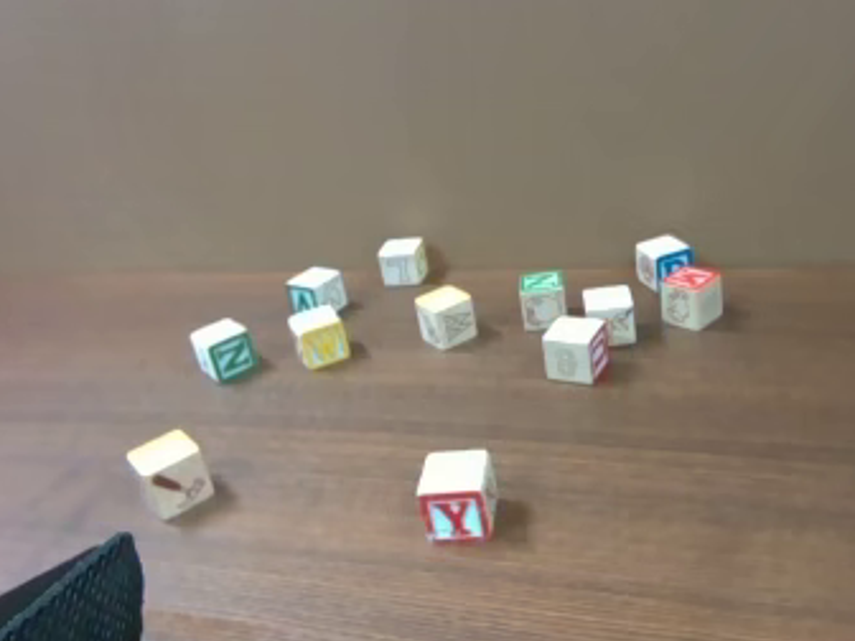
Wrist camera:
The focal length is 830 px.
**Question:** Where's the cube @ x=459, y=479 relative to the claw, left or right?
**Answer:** Left.

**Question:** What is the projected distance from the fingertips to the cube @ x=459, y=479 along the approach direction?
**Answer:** 9.3 in.

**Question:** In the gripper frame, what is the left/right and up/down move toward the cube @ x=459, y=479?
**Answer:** 1.5 in left, 6.6 in down.

